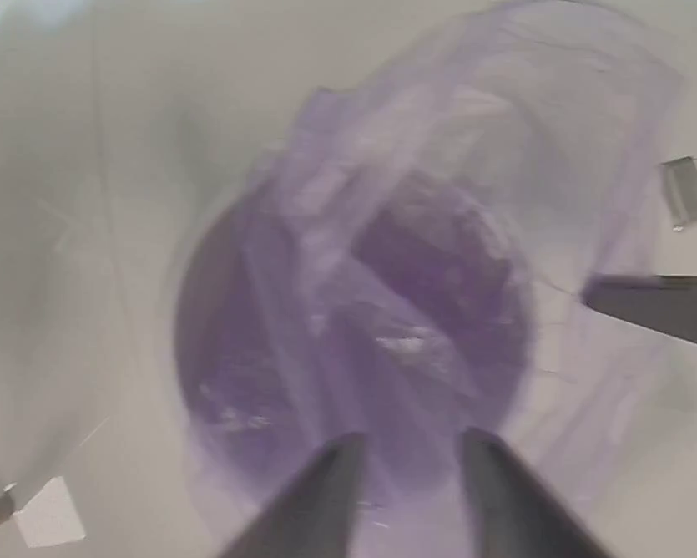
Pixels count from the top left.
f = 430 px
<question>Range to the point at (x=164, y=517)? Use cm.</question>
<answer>43.9 centimeters.</answer>
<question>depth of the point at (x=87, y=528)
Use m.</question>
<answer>0.425 meters.</answer>
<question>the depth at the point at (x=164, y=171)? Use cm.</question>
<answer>45.8 centimeters.</answer>
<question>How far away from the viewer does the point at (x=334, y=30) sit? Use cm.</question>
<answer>49.7 centimeters.</answer>
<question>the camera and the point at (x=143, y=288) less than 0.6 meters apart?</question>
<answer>Yes.</answer>
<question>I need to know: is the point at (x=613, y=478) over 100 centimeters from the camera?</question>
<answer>No.</answer>
